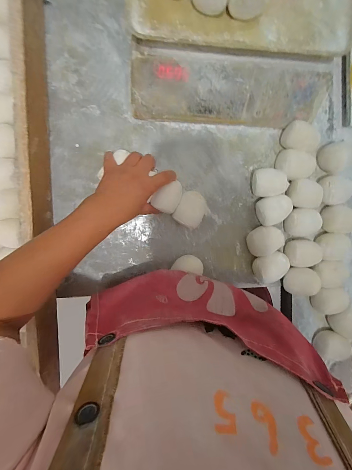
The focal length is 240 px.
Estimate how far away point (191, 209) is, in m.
0.412
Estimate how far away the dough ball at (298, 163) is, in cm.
44.6
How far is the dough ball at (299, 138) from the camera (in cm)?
44.0
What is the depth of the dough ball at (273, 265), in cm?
45.5
